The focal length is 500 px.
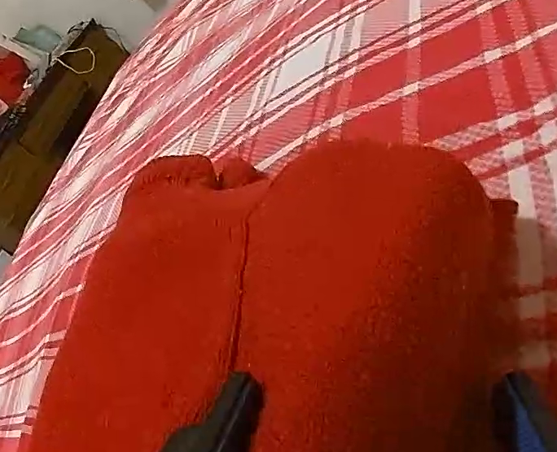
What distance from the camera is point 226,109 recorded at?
14.46 inches

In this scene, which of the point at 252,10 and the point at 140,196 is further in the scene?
the point at 252,10

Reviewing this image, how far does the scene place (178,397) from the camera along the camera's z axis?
0.139 metres

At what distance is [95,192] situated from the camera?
0.559 m

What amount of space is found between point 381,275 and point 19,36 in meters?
2.802

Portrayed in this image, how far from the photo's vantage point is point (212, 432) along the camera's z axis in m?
0.094

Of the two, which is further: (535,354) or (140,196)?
(140,196)

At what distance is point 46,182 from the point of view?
75.94 inches

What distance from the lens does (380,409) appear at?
0.093 metres

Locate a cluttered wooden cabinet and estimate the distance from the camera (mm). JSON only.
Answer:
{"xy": [37, 132], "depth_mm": 1957}

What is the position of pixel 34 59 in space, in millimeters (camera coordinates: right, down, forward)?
(-1305, -860, 2305)

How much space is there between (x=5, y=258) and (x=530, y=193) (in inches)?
89.69

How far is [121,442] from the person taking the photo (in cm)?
14.9

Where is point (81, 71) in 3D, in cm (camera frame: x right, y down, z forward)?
(-95.9, -72.7, 219.0)

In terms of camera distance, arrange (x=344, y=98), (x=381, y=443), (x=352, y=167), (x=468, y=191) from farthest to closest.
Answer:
(x=344, y=98), (x=352, y=167), (x=468, y=191), (x=381, y=443)

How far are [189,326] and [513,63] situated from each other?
149mm

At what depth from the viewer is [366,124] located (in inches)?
8.40

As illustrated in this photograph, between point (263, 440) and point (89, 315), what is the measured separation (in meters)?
0.138
